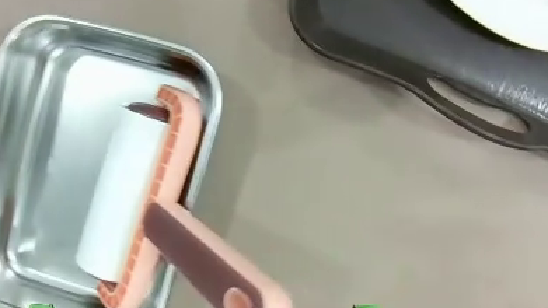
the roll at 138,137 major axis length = 10.6 centimetres.
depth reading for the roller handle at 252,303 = 18.8 centimetres.
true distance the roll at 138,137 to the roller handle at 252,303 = 12.7 centimetres.
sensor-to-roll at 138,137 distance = 27.6 centimetres.
